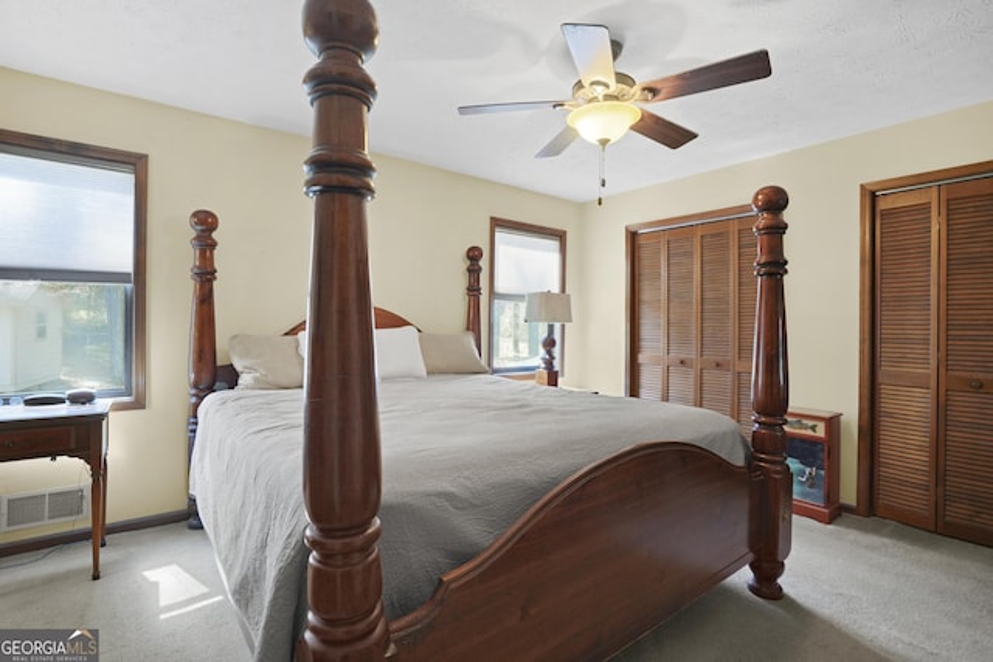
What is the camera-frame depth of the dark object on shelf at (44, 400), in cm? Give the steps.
Edges: (22, 401), (66, 398)
True size across the line of sight ≈ 21.5 cm
Apparent size = √((66 − 22)² + (401 − 398)²) = 44 px
Focal length ≈ 470 px
Depth = focal length × true size / apparent size = 470 × 21.5 / 44 = 229.7 cm
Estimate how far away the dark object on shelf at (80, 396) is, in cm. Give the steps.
Edges: (65, 396), (96, 396)
True size across the line of sight ≈ 15.4 cm
Apparent size = 96 − 65 = 31 px
Depth = focal length × true size / apparent size = 470 × 15.4 / 31 = 233.5 cm
